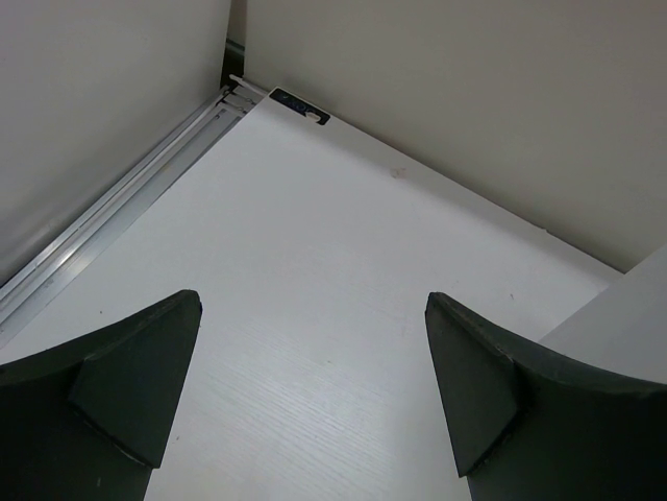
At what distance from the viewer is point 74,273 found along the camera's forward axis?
0.483 m

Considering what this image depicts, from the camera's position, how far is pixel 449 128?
0.654 meters

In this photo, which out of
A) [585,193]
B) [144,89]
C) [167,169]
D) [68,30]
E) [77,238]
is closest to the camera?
[68,30]

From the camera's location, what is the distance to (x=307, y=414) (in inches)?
17.79

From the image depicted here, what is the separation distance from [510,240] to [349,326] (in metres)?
0.331

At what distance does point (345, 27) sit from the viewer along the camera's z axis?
604 millimetres

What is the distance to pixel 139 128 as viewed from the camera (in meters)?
0.592

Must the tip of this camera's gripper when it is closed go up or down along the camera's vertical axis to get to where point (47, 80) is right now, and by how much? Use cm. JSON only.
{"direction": "up", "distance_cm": 19.3}

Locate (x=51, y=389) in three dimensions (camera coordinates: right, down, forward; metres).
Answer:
(-0.048, 0.024, 0.071)

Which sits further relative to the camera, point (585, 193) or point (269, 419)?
point (585, 193)

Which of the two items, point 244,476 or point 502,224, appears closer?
point 244,476

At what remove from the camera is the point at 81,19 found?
411 mm

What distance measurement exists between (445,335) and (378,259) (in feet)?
1.518

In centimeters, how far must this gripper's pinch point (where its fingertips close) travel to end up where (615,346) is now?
30.7

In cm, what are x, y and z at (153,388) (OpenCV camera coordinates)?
(-4.8, 3.7, 11.3)

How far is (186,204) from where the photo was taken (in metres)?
0.558

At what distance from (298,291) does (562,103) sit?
44.2 cm

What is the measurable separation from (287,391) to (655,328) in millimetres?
344

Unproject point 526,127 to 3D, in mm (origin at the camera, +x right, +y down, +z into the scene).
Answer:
(298, -187, 602)

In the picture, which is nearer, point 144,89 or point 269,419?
point 269,419

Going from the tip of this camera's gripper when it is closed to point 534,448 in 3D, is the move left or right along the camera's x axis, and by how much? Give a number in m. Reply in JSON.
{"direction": "right", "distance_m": 0.043}

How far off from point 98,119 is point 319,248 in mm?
325

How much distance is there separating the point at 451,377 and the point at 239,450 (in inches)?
14.31

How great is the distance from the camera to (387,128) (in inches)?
27.73

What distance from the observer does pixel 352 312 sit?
0.532m

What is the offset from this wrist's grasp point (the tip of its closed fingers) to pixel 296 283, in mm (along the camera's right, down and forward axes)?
(-33, 21, 385)

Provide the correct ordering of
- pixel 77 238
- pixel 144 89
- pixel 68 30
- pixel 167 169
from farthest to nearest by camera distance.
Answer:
pixel 167 169
pixel 144 89
pixel 77 238
pixel 68 30
